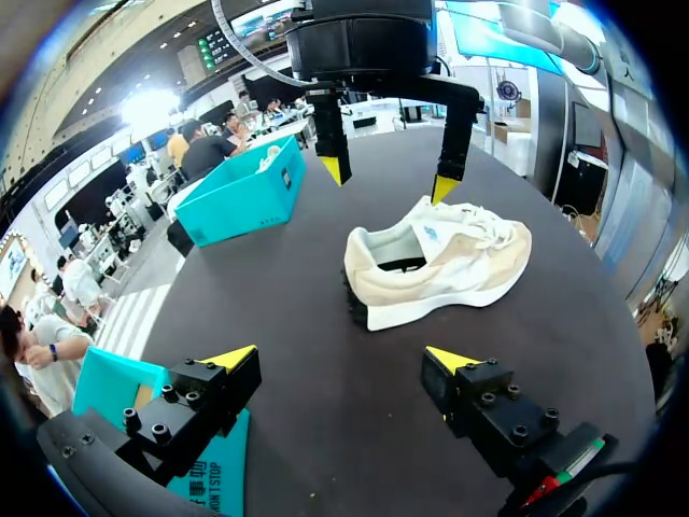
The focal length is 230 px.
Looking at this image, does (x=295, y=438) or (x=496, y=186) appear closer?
(x=295, y=438)

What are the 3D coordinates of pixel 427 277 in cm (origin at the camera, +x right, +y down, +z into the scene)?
(8.8, 1.4, 22.2)

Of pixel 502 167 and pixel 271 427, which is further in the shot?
pixel 502 167

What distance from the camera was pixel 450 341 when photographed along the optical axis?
0.794 ft

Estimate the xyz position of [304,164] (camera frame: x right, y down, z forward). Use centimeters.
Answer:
(-13.4, -35.3, 74.5)

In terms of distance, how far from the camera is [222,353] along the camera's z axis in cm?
30.3

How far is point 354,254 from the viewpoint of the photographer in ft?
0.758

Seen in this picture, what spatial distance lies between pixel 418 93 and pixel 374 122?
16.397 feet

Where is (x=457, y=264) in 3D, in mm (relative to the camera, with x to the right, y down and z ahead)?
(119, 0, 216)

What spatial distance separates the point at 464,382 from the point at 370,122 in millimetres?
5091

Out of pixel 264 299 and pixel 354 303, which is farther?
pixel 264 299

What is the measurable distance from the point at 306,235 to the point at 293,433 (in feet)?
1.203

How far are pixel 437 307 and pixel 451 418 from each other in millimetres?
231

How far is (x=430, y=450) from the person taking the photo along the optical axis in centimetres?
16.0

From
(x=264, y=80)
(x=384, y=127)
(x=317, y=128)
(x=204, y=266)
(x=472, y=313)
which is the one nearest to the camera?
(x=317, y=128)

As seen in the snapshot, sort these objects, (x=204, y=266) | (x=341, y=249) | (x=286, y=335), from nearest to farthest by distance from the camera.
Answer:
(x=286, y=335) → (x=341, y=249) → (x=204, y=266)

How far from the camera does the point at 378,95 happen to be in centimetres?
11.9

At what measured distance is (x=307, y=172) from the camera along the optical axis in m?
0.738

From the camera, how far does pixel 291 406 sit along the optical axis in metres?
0.230

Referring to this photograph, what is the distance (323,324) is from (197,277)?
0.364 m

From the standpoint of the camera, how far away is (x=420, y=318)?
0.277 meters

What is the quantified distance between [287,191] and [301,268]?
250 millimetres

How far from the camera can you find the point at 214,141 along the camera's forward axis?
4.790 ft
